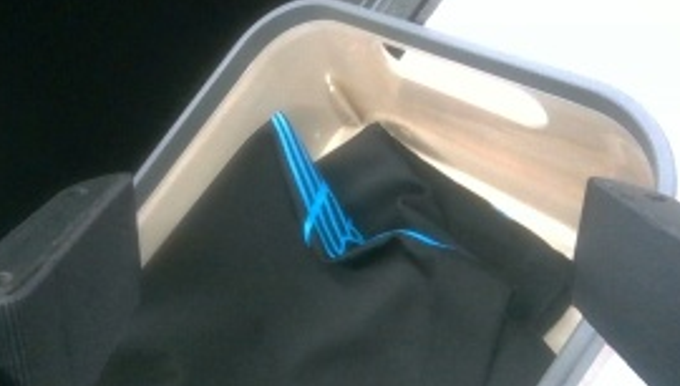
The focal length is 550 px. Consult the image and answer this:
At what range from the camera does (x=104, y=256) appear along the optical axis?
0.082m

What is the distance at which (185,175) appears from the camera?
265 mm

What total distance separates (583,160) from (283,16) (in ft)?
0.480

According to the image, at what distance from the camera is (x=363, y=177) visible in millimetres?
268

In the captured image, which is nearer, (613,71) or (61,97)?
(613,71)

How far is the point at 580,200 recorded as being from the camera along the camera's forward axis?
230 mm

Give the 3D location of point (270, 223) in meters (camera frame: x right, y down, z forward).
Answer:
(-0.034, 0.015, 0.270)

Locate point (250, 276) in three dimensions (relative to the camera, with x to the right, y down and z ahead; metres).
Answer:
(-0.044, 0.040, 0.269)

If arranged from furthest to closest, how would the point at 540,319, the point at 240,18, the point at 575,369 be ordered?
1. the point at 240,18
2. the point at 540,319
3. the point at 575,369

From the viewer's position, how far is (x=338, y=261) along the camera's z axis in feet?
0.797

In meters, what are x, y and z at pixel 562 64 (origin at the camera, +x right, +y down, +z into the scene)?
(0.111, -0.064, 0.277)

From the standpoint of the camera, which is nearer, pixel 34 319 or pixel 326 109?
pixel 34 319

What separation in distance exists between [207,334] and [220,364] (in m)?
0.016

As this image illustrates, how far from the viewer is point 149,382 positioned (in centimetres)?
26.1

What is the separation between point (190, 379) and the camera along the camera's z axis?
0.259 metres

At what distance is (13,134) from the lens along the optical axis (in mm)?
906

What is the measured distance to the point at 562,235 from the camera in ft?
0.789

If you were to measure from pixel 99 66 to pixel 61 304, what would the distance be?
1.028m

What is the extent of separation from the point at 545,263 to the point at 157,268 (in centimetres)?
18.0

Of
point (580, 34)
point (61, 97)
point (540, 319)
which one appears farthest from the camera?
point (61, 97)

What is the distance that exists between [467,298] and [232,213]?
12.3cm

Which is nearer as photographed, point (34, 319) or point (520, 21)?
point (34, 319)
